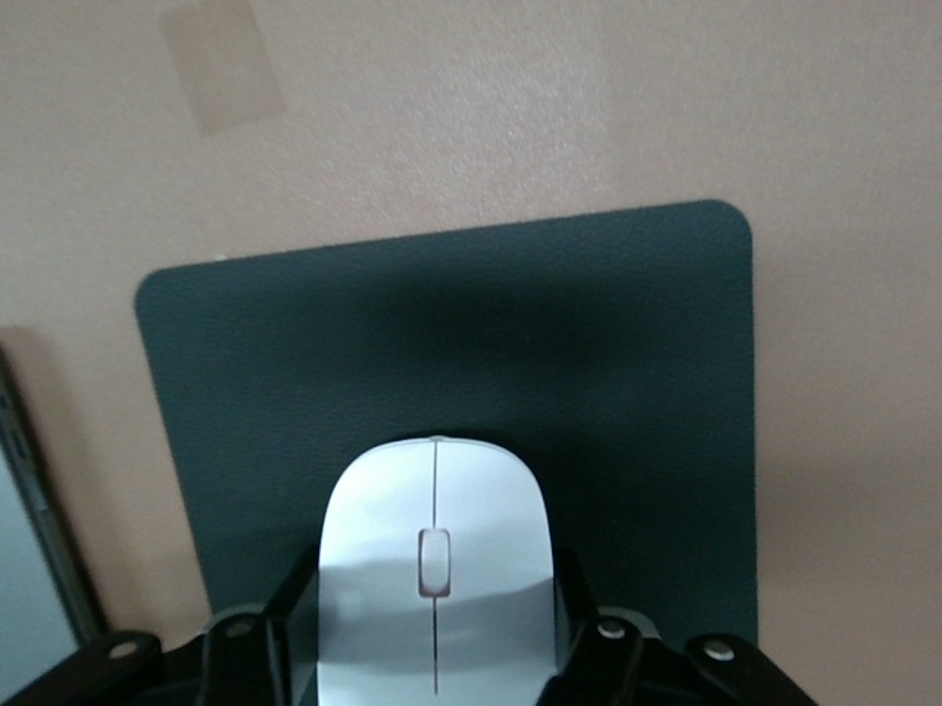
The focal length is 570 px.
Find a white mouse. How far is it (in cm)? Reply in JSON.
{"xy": [436, 609], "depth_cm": 14.0}
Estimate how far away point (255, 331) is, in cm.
15.2
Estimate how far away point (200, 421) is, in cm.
15.8
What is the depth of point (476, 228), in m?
0.144
